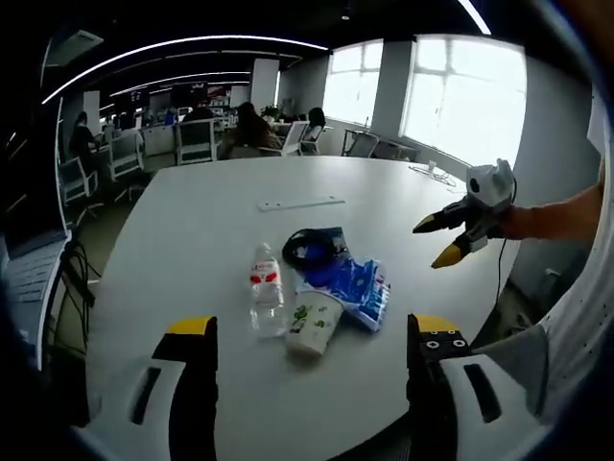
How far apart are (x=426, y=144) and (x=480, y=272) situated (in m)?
2.50

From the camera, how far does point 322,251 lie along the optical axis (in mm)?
427

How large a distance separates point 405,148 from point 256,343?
2.64 m

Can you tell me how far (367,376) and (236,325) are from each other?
8.35 inches

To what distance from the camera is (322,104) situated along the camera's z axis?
4164 millimetres

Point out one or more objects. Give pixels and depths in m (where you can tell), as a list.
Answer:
- tipped paper cup (315, 324): 0.240 m
- round white table (193, 240): 0.424 m
- coiled black cable (312, 245)
- long white power strip (299, 203): 0.642 m
- clear water bottle (266, 293)

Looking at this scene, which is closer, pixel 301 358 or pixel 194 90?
pixel 301 358

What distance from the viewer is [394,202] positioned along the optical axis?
2.492 ft

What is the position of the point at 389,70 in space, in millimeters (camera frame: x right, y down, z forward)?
(1235, -2530, 2320)

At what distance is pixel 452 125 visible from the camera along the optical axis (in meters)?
1.86

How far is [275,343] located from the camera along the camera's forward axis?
0.26 meters

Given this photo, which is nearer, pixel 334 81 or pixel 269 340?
pixel 269 340

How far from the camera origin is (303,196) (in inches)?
27.10

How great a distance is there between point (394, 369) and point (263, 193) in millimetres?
623

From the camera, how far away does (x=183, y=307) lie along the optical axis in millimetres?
276

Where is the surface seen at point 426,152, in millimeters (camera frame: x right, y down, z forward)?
(1528, -1034, 2273)

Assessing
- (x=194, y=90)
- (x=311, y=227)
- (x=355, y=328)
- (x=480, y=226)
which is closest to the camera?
(x=480, y=226)

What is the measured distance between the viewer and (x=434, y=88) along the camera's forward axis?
74.14 inches
